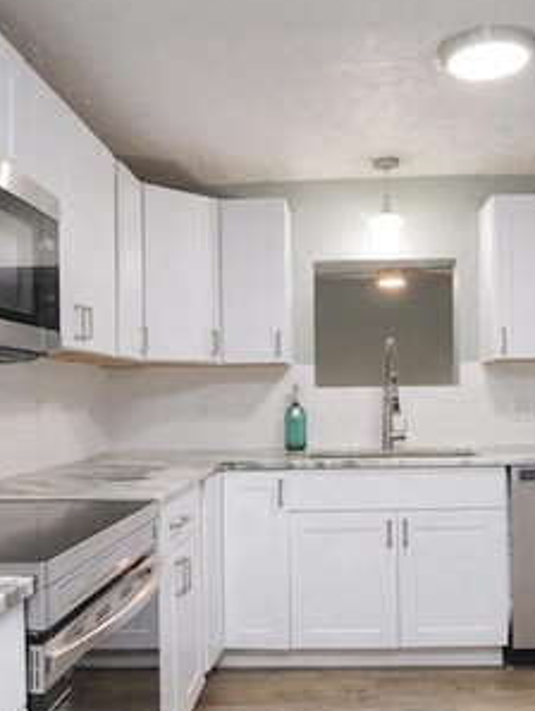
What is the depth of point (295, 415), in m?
3.572
